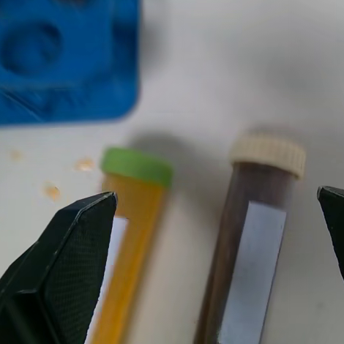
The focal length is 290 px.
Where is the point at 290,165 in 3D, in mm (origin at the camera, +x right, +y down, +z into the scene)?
(50, -3, 117)

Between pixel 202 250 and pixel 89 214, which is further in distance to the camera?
pixel 202 250

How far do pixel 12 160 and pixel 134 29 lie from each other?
0.097 m

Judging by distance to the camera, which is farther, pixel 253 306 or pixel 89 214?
pixel 253 306

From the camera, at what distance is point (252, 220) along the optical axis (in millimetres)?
114

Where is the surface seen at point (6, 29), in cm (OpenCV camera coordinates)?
(-6.9, -6.0, 12.4)

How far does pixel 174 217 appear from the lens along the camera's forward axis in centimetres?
14.0

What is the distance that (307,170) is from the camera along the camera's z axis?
0.444 ft

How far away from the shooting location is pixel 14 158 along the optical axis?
158 mm

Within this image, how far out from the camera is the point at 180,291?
0.134 m

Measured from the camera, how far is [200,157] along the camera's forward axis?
0.144 m

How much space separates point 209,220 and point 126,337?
0.211 ft

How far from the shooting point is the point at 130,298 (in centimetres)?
12.6

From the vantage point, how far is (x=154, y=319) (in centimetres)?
13.3

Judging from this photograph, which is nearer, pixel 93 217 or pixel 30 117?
pixel 93 217

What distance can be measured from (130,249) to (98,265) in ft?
0.128

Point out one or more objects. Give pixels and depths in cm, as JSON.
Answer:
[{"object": "yellow tube", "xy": [124, 252], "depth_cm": 12.1}]

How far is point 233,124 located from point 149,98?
4.7cm
